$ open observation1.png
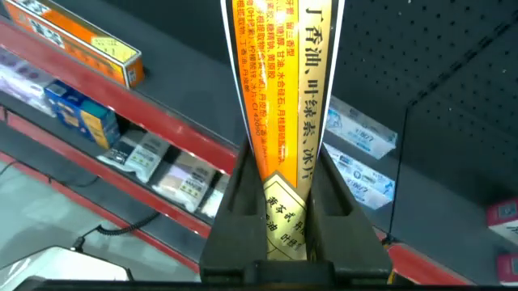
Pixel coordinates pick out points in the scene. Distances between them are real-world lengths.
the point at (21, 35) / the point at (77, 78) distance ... 8.9 cm.
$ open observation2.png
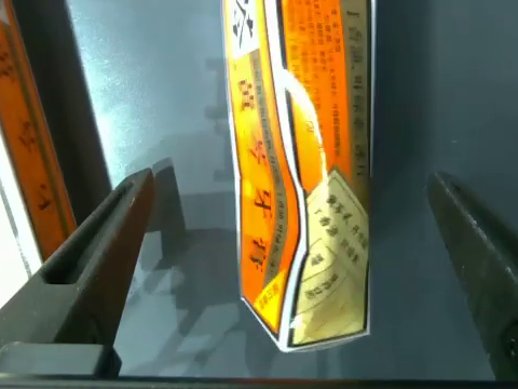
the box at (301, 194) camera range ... 11.2 cm.
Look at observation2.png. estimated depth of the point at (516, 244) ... 8.5 cm.
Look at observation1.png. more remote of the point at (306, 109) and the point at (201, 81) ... The point at (201, 81).
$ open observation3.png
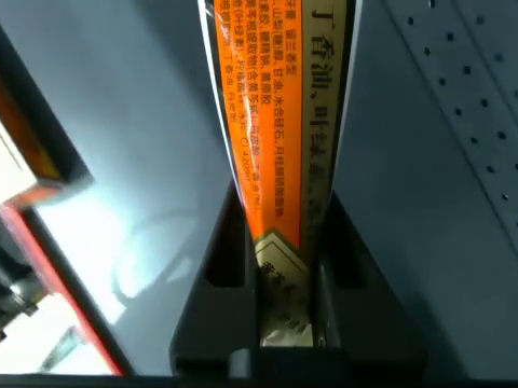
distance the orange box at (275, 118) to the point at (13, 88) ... 22.7 cm.
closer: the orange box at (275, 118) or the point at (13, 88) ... The orange box at (275, 118).
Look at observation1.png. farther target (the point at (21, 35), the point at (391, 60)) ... The point at (391, 60).
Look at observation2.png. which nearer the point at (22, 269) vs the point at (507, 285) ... The point at (507, 285).
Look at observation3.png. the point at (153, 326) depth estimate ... 24.6 cm.
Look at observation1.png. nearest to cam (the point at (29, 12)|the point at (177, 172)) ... The point at (29, 12).
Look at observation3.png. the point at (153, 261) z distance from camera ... 24.6 cm.
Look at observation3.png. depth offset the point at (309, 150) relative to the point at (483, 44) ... -14.3 cm.
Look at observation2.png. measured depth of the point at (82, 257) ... 8.8 cm.
